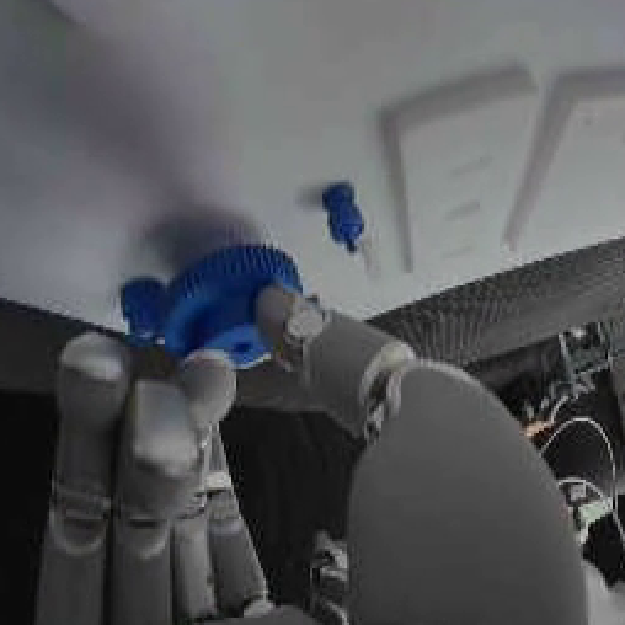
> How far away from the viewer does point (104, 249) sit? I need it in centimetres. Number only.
11.9
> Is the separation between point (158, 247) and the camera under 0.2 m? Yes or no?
Yes.
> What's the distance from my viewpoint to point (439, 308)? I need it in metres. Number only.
0.305
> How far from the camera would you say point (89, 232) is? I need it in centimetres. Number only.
10.8
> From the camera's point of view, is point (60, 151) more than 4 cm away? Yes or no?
Yes.
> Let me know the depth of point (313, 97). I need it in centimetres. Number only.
9.5
